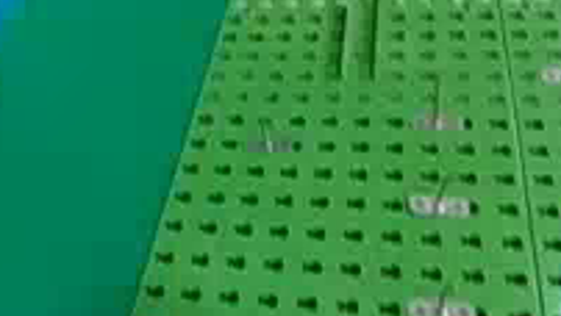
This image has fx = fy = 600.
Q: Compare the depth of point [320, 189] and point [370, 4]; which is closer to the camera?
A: point [320, 189]
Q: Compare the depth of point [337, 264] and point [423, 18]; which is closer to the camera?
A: point [337, 264]
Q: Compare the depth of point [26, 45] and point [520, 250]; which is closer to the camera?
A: point [26, 45]
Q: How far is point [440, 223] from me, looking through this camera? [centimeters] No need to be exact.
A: 78
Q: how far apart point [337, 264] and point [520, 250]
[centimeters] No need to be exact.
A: 23
